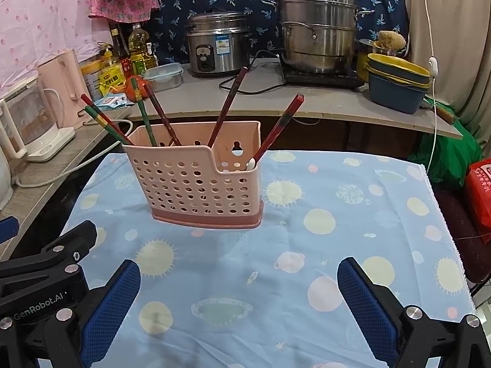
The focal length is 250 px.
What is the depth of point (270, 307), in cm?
27.2
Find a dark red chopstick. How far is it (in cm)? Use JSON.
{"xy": [166, 121], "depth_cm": 33.1}
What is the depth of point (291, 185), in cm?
42.6
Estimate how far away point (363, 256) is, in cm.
30.5
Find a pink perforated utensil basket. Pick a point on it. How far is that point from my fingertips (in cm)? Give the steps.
Where the fingertips would meet: pixel (241, 261), depth ≈ 12.9 cm
Pink perforated utensil basket: pixel (194, 184), depth ≈ 32.3 cm
Ahead = object depth - fingertip depth = 32.3 - 12.9 = 19.4 cm
Right of the fingertips ≈ -6.0 cm
Down from the fingertips ≈ -5.0 cm
Straight-line distance = √(ahead² + right² + down²) = √(19.4² + (-6.0)² + (-5.0)²) = 20.9 cm
